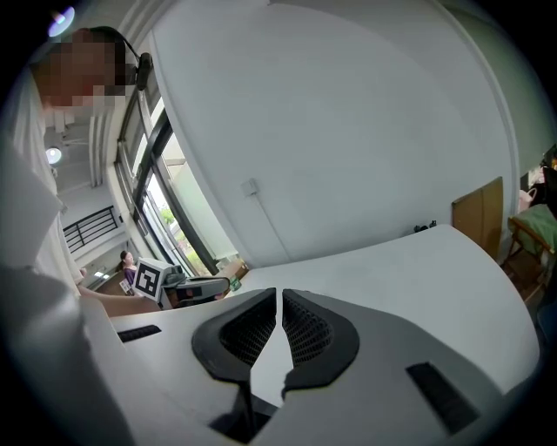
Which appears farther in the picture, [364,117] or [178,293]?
[364,117]

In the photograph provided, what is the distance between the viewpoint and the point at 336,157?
540mm

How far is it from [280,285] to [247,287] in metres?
0.24

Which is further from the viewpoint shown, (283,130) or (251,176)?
(251,176)

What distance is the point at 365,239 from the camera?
2.057 feet

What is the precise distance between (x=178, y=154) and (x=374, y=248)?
7.735 ft

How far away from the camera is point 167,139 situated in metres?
1.19

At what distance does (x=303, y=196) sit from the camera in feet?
2.17

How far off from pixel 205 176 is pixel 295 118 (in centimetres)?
67.0

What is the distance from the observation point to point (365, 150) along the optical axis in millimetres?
482

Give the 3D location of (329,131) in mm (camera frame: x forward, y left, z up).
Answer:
(505, -227, 415)

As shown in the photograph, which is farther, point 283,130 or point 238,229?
point 238,229

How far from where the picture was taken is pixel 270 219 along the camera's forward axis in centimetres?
77.9

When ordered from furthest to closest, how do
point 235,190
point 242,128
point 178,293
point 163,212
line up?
point 163,212
point 235,190
point 242,128
point 178,293

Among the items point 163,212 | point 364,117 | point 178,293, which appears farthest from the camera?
point 163,212

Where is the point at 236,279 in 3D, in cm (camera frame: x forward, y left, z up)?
(62.2, 21.8, -28.2)

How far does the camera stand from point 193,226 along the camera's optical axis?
1.51 meters

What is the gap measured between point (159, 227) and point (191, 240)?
107.1cm

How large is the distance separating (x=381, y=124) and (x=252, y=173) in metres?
0.69

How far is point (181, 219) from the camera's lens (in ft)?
4.77

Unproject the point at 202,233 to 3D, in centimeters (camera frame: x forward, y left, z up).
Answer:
(151.7, 96.7, -11.8)

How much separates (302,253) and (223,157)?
2.510ft

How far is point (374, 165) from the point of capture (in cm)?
49.3
